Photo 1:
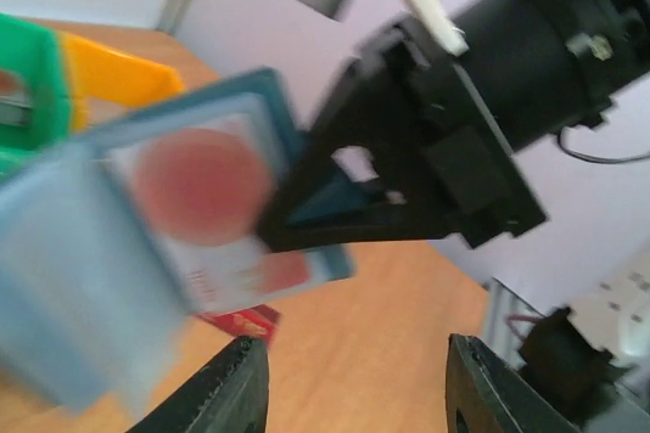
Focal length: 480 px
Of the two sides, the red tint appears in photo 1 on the left.
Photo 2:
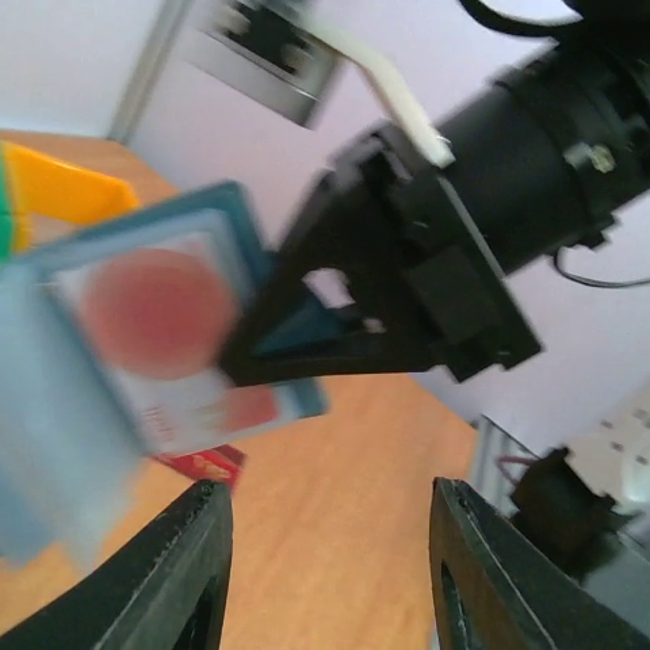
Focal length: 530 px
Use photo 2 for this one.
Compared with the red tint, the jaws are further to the right in the image.
